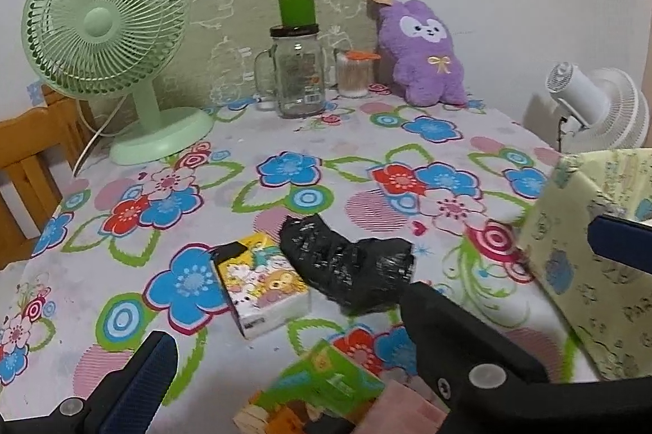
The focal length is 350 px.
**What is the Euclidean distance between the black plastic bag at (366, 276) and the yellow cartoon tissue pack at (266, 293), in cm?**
6.5

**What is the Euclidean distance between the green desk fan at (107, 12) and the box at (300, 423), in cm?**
41.5

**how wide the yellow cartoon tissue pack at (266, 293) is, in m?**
0.048

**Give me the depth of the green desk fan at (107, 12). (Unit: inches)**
10.5

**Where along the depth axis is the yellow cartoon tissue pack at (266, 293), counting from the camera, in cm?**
22.1

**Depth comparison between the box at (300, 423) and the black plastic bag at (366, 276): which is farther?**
black plastic bag

